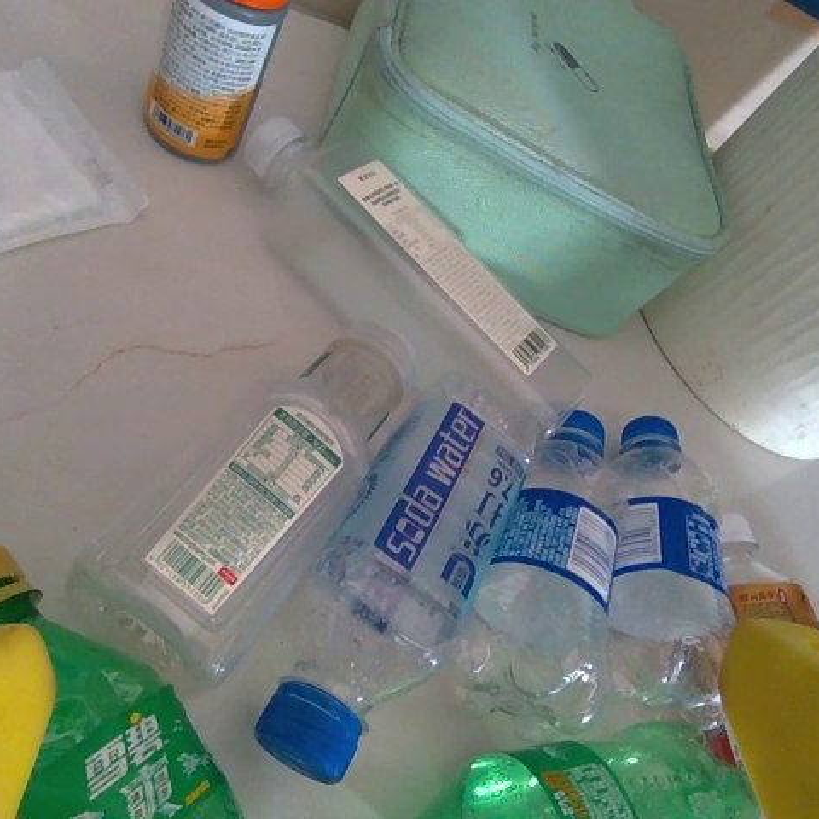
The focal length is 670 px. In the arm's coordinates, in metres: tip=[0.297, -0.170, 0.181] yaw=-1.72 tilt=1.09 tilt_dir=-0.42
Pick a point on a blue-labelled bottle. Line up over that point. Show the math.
Blue-labelled bottle: at (389, 592)
Spot straight below the gripper: (192, 744)
Error right in the picture ≈ 0.058 m
Error up in the picture ≈ 0.048 m
Picture right, in the arm's axes = (cos(yaw), sin(yaw)) = (cos(-1.72), sin(-1.72)) = (-0.149, -0.989)
Picture up, in the arm's axes = (-sin(yaw), cos(yaw)) = (0.989, -0.149)
Move = error right * picture right + error up * picture up = 0.058 * (-0.149, -0.989) + 0.048 * (0.989, -0.149) = (0.039, -0.065) m
Target = tip + move = (0.297, -0.170) + (0.039, -0.065) = (0.336, -0.235) m
Length of the move = sqrt(0.039^2 + (-0.065)^2) = 0.076 m
Lined up already (within 0.02 m)? 0.076 >= 0.02, so no
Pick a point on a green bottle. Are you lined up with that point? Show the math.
Green bottle: at (123, 755)
Spot straight below the gripper: (192, 744)
Error right in the picture ≈ -0.018 m
Error up in the picture ≈ -0.004 m
Picture right, in the arm's axes = (cos(yaw), sin(yaw)) = (cos(-1.72), sin(-1.72)) = (-0.149, -0.989)
Picture up, in the arm's axes = (-sin(yaw), cos(yaw)) = (0.989, -0.149)
Move = error right * picture right + error up * picture up = -0.018 * (-0.149, -0.989) + (-0.004) * (0.989, -0.149) = (-0.001, 0.018) m
Target = tip + move = (0.297, -0.170) + (-0.001, 0.018) = (0.296, -0.152) m
Length of the move = sqrt((-0.001)^2 + 0.018^2) = 0.018 m
Lined up (within 0.02 m)? 0.018 < 0.02, so yes
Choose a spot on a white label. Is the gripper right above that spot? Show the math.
White label: at (427, 239)
Spot straight below the gripper: (192, 744)
Error right in the picture ≈ 0.075 m
Error up in the picture ≈ 0.214 m
Picture right, in the arm's axes = (cos(yaw), sin(yaw)) = (cos(-1.72), sin(-1.72)) = (-0.149, -0.989)
Picture up, in the arm's axes = (-sin(yaw), cos(yaw)) = (0.989, -0.149)
Move = error right * picture right + error up * picture up = 0.075 * (-0.149, -0.989) + 0.214 * (0.989, -0.149) = (0.200, -0.106) m
Target = tip + move = (0.297, -0.170) + (0.200, -0.106) = (0.497, -0.276) m
Length of the move = sqrt(0.200^2 + (-0.106)^2) = 0.226 m
Lined up (within 0.02 m)? 0.226 >= 0.02, so no
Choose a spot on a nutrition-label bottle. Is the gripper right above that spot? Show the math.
Nutrition-label bottle: at (219, 43)
Spot straight below the gripper: (192, 744)
Error right in the picture ≈ -0.035 m (as if seen from straight overhead; perspective puts the point's pixel right of the landing spot)
Error up in the picture ≈ 0.273 m
Picture right, in the arm's axes = (cos(yaw), sin(yaw)) = (cos(-1.72), sin(-1.72)) = (-0.149, -0.989)
Picture up, in the arm's axes = (-sin(yaw), cos(yaw)) = (0.989, -0.149)
Move = error right * picture right + error up * picture up = -0.035 * (-0.149, -0.989) + 0.273 * (0.989, -0.149) = (0.275, -0.006) m
Target = tip + move = (0.297, -0.170) + (0.275, -0.006) = (0.572, -0.176) m
Length of the move = sqrt(0.275^2 + (-0.006)^2) = 0.275 m
Lined up (within 0.02 m)? 0.275 >= 0.02, so no
